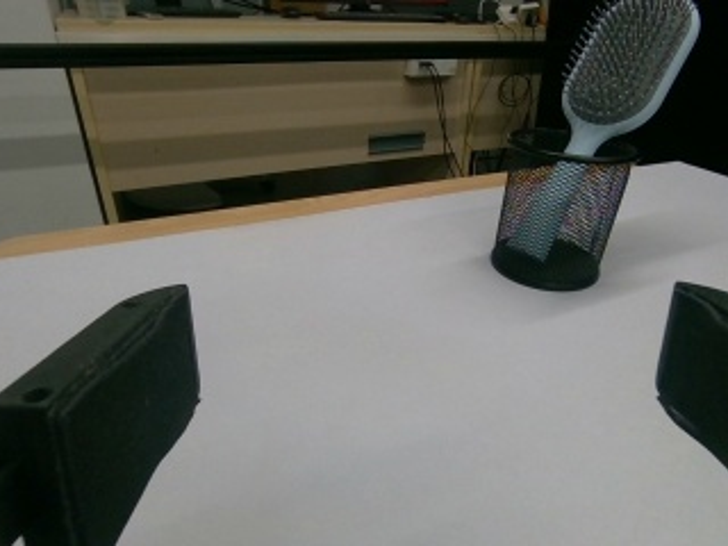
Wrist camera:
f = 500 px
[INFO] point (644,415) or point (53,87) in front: Point (644,415)
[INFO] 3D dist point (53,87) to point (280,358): 1.200 m
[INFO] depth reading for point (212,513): 0.196 m
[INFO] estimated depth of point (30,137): 1.172 m
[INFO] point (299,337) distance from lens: 0.299 m
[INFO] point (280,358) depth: 0.281 m
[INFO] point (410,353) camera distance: 0.288 m
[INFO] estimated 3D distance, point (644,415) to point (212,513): 0.210 m
